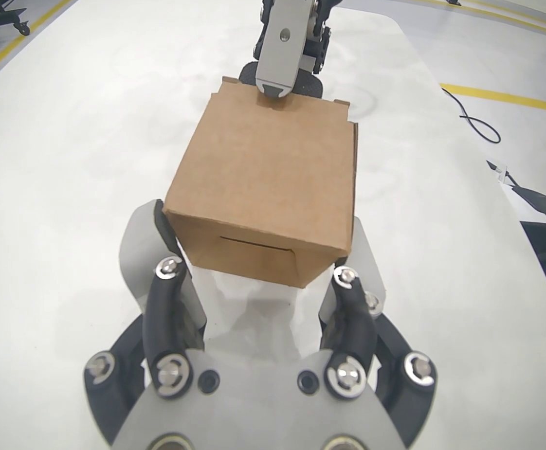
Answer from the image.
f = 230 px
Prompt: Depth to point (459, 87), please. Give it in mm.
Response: 1422mm

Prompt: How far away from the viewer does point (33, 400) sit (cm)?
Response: 11.1cm

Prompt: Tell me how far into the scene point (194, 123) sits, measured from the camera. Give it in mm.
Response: 230mm

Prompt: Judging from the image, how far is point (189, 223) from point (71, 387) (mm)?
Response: 122mm

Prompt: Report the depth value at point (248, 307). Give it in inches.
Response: 6.0in

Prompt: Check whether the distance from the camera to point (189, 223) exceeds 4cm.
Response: yep

